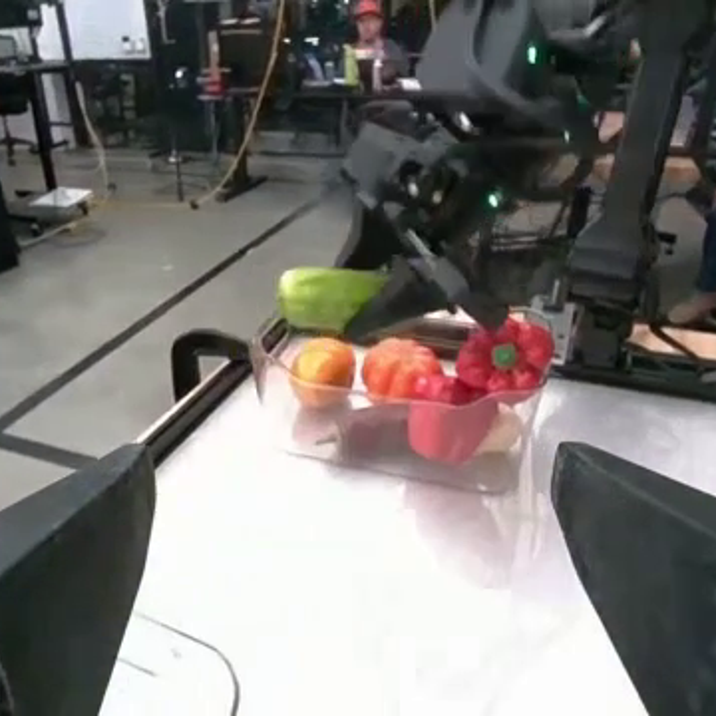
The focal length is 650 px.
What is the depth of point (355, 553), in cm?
49.1
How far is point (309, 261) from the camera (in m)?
3.431
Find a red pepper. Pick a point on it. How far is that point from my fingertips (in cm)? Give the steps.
Where the fingertips would meet: at (354, 478), depth ≈ 11.0 cm
Red pepper: at (454, 410), depth ≈ 51.6 cm
Ahead = object depth - fingertip depth = 51.6 - 11.0 = 40.6 cm
Right of the fingertips ≈ 11.8 cm
Down from the fingertips ≈ 1.7 cm
Straight-line distance = sqrt(ahead^2 + right^2 + down^2) = sqrt(40.6^2 + 11.8^2 + 1.7^2) = 42.3 cm
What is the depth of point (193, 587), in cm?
46.7
